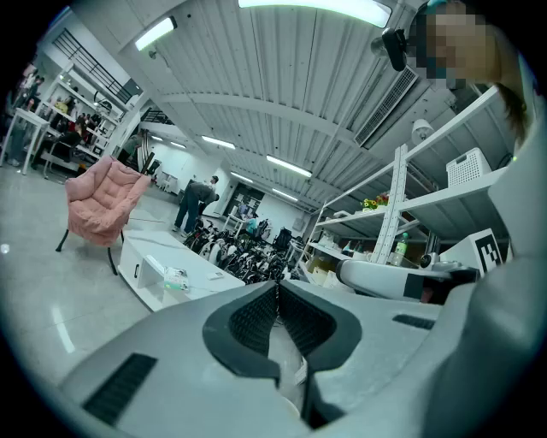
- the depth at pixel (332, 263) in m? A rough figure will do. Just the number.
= 1.8
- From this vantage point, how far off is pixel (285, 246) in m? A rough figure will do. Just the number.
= 4.8
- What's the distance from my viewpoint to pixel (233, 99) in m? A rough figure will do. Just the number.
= 1.9
